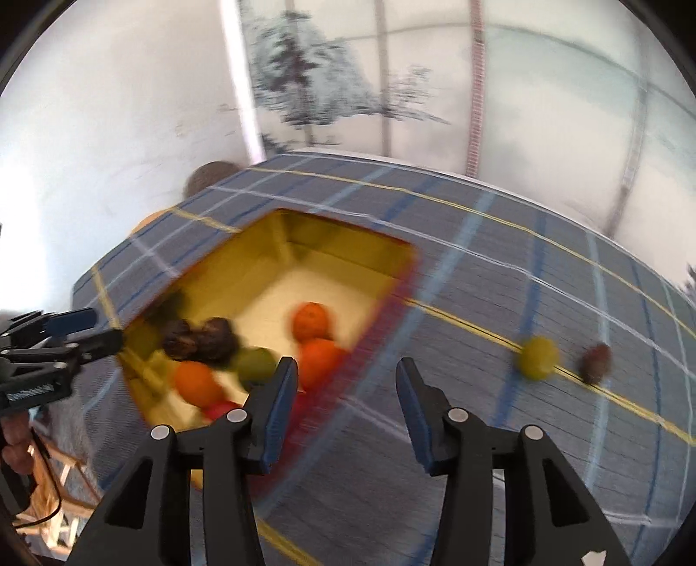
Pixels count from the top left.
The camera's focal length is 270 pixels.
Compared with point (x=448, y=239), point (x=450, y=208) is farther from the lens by 6 centimetres.
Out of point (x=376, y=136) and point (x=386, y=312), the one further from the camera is point (x=376, y=136).
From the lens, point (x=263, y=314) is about 24 centimetres away.
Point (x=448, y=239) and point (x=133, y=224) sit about 172 centimetres from each other.
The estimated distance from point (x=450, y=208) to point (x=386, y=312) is 26 centimetres.
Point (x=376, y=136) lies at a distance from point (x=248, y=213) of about 93 centimetres.
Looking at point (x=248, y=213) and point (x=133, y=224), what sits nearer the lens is point (x=248, y=213).
